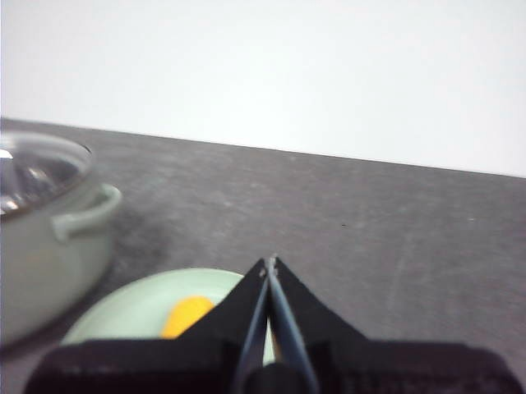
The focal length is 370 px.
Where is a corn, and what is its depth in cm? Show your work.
Position in the image: (187, 315)
Edges: (161, 333), (204, 297)
Size in the image = √((204 - 161)² + (333 - 297)²) = 56 px
Real size ≈ 4.9 cm
Depth = focal length · real size / size in the image = 370 · 4.9 / 56 = 32.4 cm
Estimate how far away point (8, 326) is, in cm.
30.6
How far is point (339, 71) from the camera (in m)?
0.722
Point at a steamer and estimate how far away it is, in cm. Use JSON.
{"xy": [41, 247], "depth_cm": 31.2}
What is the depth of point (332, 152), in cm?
80.6
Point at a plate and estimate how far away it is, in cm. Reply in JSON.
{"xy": [132, 308], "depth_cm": 37.5}
